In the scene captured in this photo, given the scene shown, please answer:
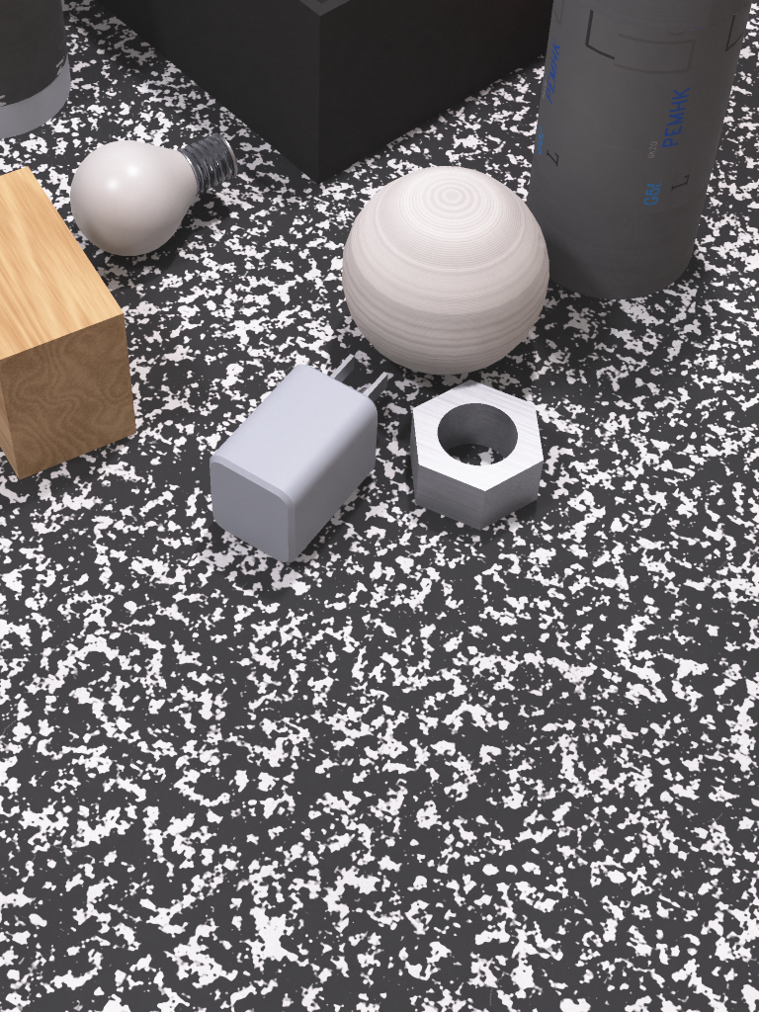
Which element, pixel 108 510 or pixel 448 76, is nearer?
pixel 108 510

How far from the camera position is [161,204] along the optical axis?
0.63m

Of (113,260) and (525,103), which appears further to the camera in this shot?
(525,103)

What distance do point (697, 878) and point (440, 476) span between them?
14.3 centimetres

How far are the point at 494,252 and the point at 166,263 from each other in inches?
5.18

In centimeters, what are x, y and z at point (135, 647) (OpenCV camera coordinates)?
(-7.2, 4.2, 55.7)

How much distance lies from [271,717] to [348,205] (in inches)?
8.34

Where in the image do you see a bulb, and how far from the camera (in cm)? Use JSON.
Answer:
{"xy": [144, 191], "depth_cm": 62.4}

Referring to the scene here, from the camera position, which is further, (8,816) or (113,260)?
(113,260)

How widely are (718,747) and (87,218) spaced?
270mm

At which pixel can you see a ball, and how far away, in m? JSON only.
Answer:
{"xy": [445, 270], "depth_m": 0.574}

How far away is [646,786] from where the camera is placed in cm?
53.5

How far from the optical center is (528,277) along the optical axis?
0.59m

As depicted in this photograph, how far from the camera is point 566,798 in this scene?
1.746ft

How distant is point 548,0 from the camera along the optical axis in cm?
70.3

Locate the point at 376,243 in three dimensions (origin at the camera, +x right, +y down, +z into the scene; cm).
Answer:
(-0.1, -8.1, 58.3)

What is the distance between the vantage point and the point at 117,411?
0.59m

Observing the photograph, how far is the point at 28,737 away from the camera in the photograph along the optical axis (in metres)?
0.54

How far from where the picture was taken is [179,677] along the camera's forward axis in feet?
1.81
